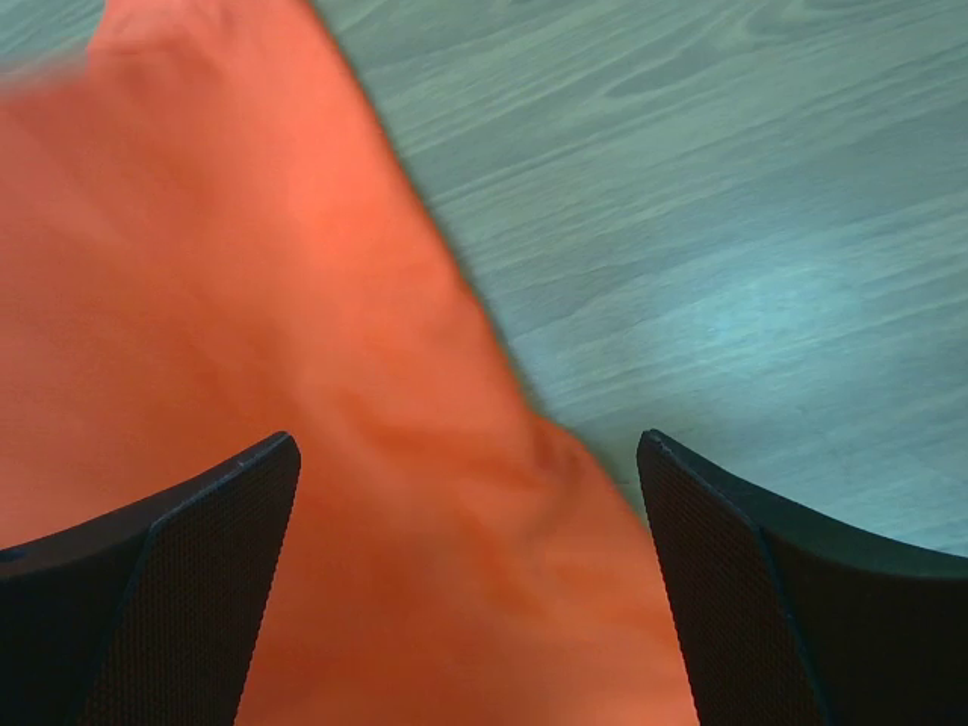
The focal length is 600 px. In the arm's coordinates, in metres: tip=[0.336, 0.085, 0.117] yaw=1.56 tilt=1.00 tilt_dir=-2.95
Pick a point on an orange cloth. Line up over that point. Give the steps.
Orange cloth: pixel (227, 265)
Spot straight below the gripper: (542, 435)
Error right in the picture ≈ -0.153 m
Error up in the picture ≈ 0.083 m
Picture right, in the arm's axes = (cos(yaw), sin(yaw)) = (cos(1.56), sin(1.56)) = (0.011, 1.000)
Picture up, in the arm's axes = (-sin(yaw), cos(yaw)) = (-1.000, 0.011)
Move = error right * picture right + error up * picture up = -0.153 * (0.011, 1.000) + 0.083 * (-1.000, 0.011) = (-0.085, -0.152) m
Goal = tip + move = (0.336, 0.085) + (-0.085, -0.152) = (0.251, -0.067) m
Distance to move = sqrt((-0.085)^2 + (-0.152)^2) = 0.174 m
Lined up before moving (within 0.02 m)? 0.174 >= 0.02, so no
